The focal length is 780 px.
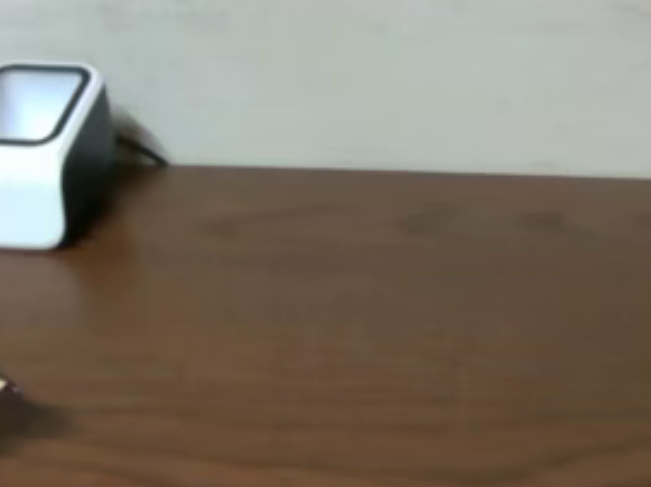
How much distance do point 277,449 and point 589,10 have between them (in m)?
0.378

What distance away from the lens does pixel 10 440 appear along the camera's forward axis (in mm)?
351

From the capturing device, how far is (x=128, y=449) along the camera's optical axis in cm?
34.2

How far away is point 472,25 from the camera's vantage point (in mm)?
549

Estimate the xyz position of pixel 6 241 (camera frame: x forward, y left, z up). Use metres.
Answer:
(0.502, 0.195, 0.001)

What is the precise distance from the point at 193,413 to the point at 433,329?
134mm

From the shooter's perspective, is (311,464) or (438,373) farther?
(438,373)

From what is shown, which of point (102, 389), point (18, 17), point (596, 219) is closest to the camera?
point (102, 389)

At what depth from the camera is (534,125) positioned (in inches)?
22.61

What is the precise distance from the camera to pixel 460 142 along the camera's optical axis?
1.927 feet

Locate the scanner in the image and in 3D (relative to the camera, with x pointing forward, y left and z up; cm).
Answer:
(15, 157), at (48.6, 18.2, 5.0)

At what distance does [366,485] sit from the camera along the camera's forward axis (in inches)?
12.43

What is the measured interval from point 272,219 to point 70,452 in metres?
0.231

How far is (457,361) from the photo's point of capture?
0.389 m

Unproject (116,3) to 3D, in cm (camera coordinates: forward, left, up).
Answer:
(57.4, 14.4, 16.8)

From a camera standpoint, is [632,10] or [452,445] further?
[632,10]

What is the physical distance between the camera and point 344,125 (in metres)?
0.593

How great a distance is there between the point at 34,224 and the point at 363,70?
0.247 m
